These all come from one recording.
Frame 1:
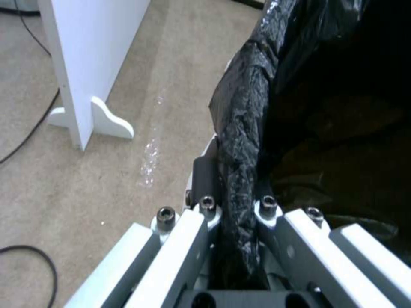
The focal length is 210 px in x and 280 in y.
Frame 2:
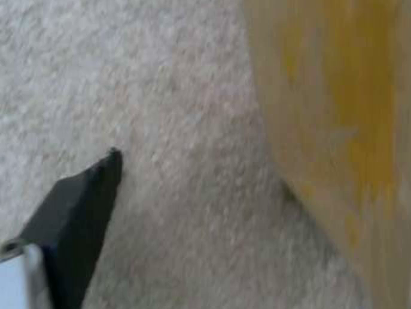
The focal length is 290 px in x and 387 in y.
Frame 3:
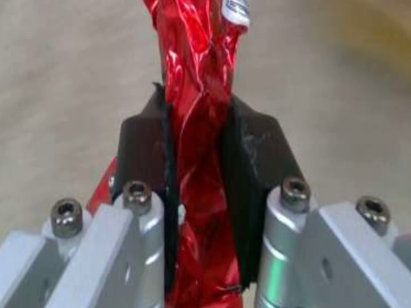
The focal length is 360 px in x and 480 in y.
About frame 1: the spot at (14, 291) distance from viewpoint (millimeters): 455
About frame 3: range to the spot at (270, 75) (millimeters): 269
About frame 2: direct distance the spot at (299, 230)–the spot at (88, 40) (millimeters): 108
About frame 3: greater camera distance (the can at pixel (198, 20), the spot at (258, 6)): spot at (258, 6)
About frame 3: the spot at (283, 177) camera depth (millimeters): 92
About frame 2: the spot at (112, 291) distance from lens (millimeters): 102
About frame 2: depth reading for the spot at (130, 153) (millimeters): 116
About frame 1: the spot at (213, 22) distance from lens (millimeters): 1590
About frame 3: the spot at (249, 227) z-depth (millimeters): 93
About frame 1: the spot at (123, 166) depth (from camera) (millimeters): 703
